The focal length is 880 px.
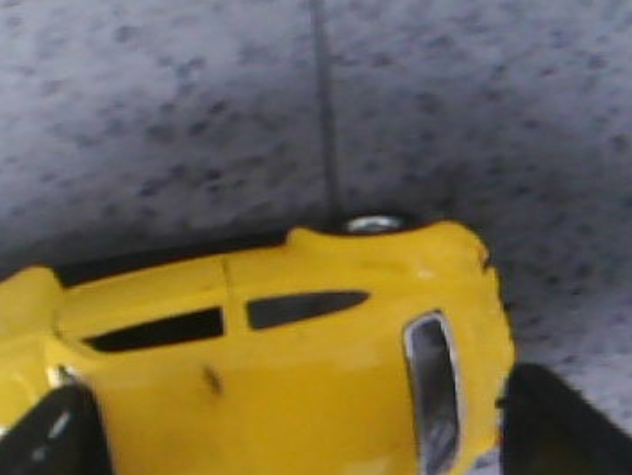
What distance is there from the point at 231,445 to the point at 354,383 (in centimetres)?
1.8

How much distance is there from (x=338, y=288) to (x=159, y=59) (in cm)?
5.1

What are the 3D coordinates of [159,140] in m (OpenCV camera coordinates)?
(-0.026, -0.016, 0.146)

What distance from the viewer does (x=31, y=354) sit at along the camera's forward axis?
11.7 centimetres

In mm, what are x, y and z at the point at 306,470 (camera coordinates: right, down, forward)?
(-1, 29, 113)

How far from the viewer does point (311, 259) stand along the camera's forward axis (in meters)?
0.12

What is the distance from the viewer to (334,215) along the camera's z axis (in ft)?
0.51

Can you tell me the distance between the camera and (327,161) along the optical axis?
0.15 m

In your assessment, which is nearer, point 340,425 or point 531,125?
point 340,425

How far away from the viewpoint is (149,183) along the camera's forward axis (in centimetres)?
14.7

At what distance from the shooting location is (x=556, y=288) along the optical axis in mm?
164

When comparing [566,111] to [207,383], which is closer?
[207,383]

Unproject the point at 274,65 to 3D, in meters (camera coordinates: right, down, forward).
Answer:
(-0.007, -0.029, 0.147)

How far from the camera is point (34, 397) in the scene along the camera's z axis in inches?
4.58

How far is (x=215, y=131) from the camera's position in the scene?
14.7 centimetres

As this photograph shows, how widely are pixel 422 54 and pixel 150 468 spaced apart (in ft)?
0.27

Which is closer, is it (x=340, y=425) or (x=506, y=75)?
(x=340, y=425)

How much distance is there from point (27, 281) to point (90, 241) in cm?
2.3

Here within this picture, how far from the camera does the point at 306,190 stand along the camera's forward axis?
152 millimetres

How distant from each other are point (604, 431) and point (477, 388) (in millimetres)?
27
